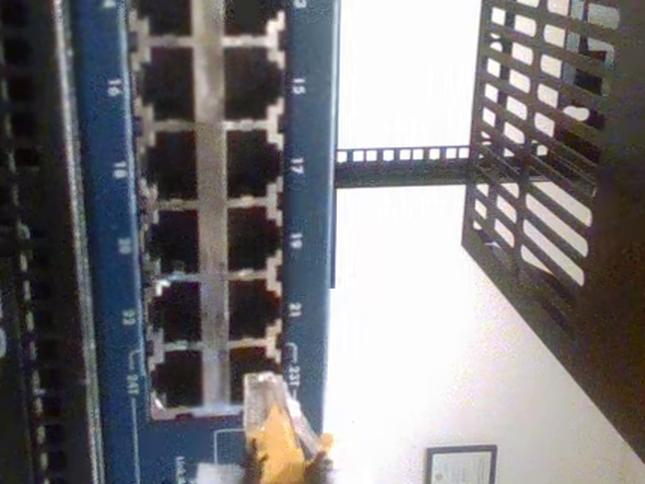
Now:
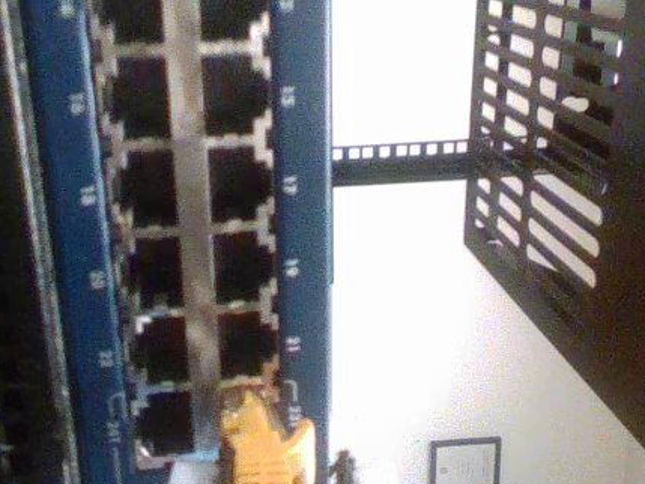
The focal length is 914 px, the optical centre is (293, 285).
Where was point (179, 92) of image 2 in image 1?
[203, 79]
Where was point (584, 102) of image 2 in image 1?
[584, 112]
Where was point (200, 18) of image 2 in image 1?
[224, 15]
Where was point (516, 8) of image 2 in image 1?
[518, 16]
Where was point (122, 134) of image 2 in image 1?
[151, 115]
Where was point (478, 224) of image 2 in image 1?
[476, 226]
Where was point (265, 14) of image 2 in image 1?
[281, 12]
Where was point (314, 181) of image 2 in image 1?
[319, 163]
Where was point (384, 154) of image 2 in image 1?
[388, 157]
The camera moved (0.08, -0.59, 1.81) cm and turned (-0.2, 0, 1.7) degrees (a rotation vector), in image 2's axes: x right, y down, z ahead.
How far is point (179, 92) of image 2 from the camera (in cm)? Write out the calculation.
Same point in image 1: (203, 79)
Lens distortion: small
Corrected for the turn = (203, 79) rotated by (0.2, 0, -1.7) degrees = (197, 78)
Shift in x = 197 - 179 = 18 px
Pixels from centre = 197 - 293 = -96 px
Depth = (focal length × move right - pixels from centre × move ahead) / shift = (914 × 0.08 - (-96) × 1.81) / 18 = (73.12 - (-173.76)) / 18 = 246.88 / 18 = 13.7 cm
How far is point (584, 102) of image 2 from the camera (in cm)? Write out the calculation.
Same point in image 1: (584, 112)
Lens distortion: small
Corrected for the turn = (584, 112) rotated by (0.2, 0, -1.7) degrees = (579, 100)
Shift in x = 579 - 584 = -5 px, too small to triangulate
Estimated depth ≈ 43.6 cm
